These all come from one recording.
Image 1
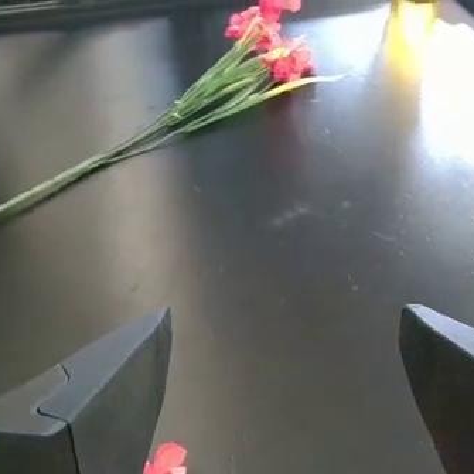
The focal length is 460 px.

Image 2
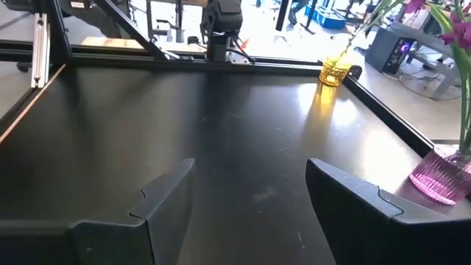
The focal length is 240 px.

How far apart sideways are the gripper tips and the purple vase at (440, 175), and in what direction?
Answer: 298 mm to the right.
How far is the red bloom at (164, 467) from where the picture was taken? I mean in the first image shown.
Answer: 242 mm.
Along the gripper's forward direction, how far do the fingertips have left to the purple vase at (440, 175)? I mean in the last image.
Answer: 212 mm.
